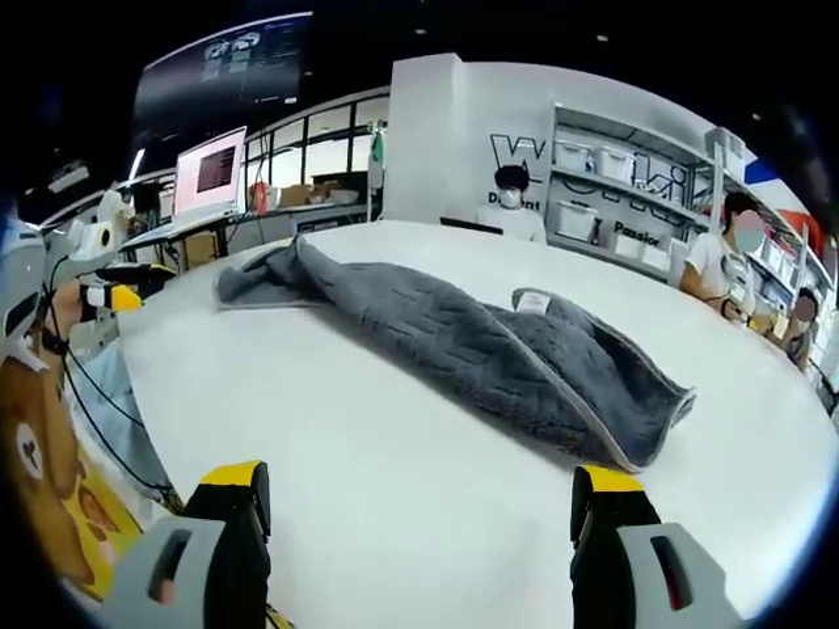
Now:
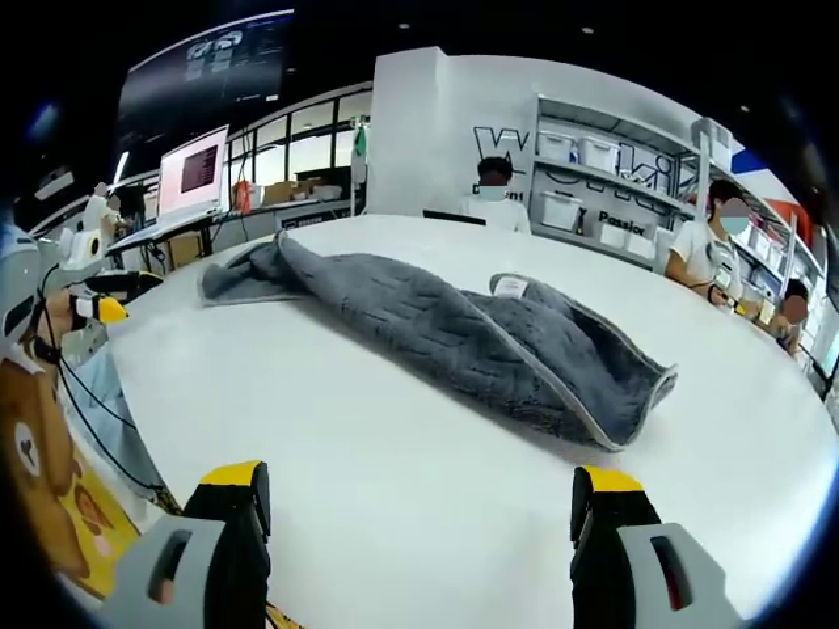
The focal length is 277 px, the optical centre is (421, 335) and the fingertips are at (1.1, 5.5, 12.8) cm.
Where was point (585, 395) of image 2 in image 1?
[605, 414]
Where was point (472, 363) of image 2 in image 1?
[496, 382]
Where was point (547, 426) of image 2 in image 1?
[569, 447]
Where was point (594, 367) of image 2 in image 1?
[614, 386]
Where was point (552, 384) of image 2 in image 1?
[575, 405]
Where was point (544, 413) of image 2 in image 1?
[567, 434]
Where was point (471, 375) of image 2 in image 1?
[495, 394]
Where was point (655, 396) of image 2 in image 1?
[675, 418]
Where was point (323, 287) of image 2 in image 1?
[343, 297]
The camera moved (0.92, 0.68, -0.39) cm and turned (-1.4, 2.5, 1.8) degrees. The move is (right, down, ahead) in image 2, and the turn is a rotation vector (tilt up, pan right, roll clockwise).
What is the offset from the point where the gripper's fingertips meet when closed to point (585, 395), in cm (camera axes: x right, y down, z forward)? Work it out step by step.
In image 1: (605, 414)
Lens distortion: too large to triangulate
Estimated depth ≈ 19.2 cm
Right of the camera ≈ 13.2 cm
Down from the camera ≈ 4.8 cm
Offset = (right, down, depth) - fingertips = (13.2, 4.8, 19.2) - (1.1, 5.5, 12.8) = (12.1, -0.7, 6.4) cm
Between the fingers? no
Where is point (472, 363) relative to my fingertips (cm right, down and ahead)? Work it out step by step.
In image 1: (496, 382)
Lens distortion: too large to triangulate
Estimated depth ≈ 20.4 cm
Right of the camera = (x - centre x) · depth / focal length = (472 - 421) · 20.4 / 277 = 3.8 cm
Down from the camera = (y - centre y) · depth / focal length = (363 - 335) · 20.4 / 277 = 2.1 cm
Offset = (right, down, depth) - fingertips = (3.8, 2.1, 20.4) - (1.1, 5.5, 12.8) = (2.7, -3.4, 7.6) cm
Between the fingers? no
